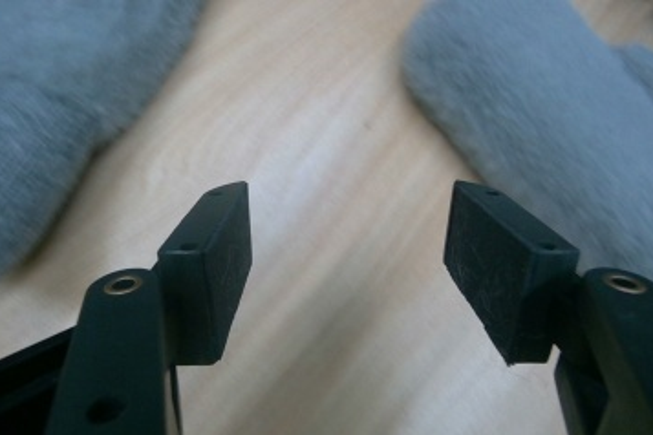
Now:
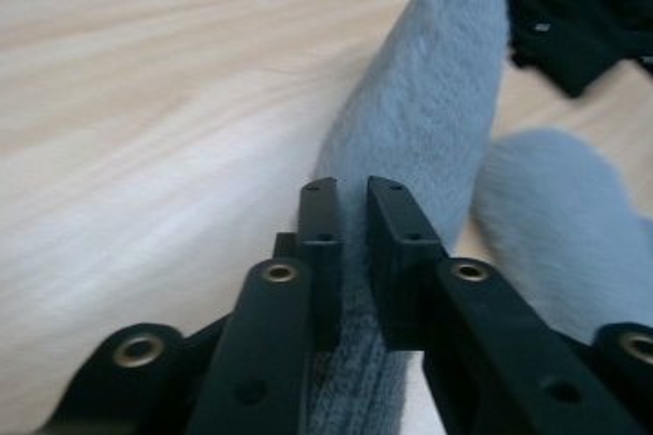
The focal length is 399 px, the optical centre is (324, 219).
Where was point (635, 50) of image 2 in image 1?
out of view
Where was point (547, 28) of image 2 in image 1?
out of view
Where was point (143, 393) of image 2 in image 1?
on the gripper
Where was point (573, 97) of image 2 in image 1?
out of view
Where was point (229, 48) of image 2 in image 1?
out of view
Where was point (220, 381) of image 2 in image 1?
on the gripper
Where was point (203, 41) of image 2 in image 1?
out of view
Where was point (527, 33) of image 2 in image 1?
out of view
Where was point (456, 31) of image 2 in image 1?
out of view
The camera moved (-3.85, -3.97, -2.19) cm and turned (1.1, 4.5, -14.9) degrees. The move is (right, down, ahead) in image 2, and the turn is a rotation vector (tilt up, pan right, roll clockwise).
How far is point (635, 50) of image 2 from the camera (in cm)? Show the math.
Same point in image 1: out of view, so can't triangulate
Depth by eye ≈ 29.6 cm
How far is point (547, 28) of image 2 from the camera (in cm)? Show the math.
Same point in image 1: out of view, so can't triangulate
Depth by eye ≈ 26.8 cm
